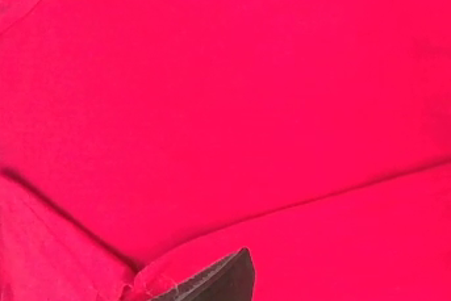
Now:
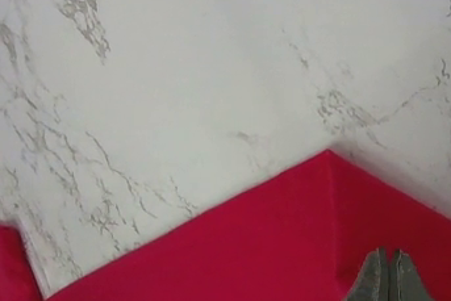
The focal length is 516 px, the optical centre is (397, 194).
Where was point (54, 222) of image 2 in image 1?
out of view
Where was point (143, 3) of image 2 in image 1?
out of view
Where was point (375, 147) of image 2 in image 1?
out of view
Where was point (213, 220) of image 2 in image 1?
out of view
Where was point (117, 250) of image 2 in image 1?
out of view
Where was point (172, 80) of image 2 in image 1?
out of view
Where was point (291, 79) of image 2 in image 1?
out of view
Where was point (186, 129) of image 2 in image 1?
out of view
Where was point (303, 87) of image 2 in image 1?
out of view
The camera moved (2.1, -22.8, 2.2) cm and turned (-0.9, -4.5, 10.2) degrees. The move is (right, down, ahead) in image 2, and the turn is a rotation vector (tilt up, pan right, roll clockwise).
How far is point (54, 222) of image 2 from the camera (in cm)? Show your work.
In image 1: out of view, so can't triangulate
Depth ≈ 33.4 cm
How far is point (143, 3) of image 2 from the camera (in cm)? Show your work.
In image 1: out of view, so can't triangulate
Depth ≈ 25.6 cm
